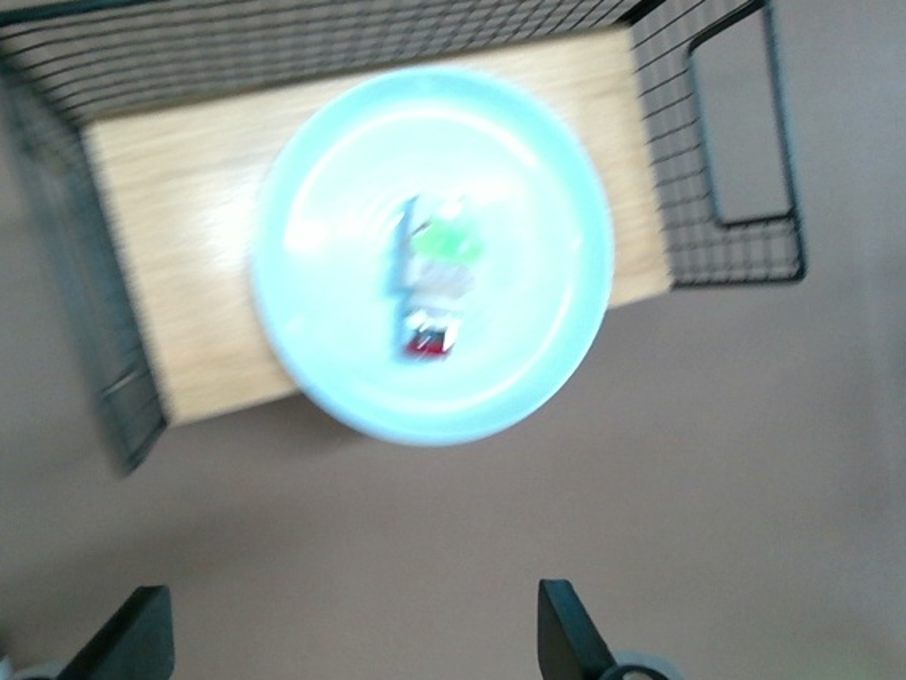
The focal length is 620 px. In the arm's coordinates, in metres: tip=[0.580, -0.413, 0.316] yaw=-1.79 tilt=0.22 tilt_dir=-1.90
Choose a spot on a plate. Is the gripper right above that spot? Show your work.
Plate: at (420, 130)
Going straight down, the gripper lands at: (292, 397)
Gap right in the image ≈ 0.060 m
Gap up in the image ≈ 0.161 m
Image right, in the arm's axes = (cos(yaw), sin(yaw)) = (cos(-1.79), sin(-1.79)) = (-0.217, -0.976)
Image up, in the arm's axes = (-sin(yaw), cos(yaw)) = (0.976, -0.217)
Move = gap right × image right + gap up × image up = 0.060 × (-0.217, -0.976) + 0.161 × (0.976, -0.217) = (0.144, -0.093) m
Goal = tip + move = (0.580, -0.413) + (0.144, -0.093) = (0.724, -0.506) m
Distance to move = √(0.144² + (-0.093)²) = 0.171 m
Lined up (within 0.02 m)? 0.171 ≥ 0.02, so no
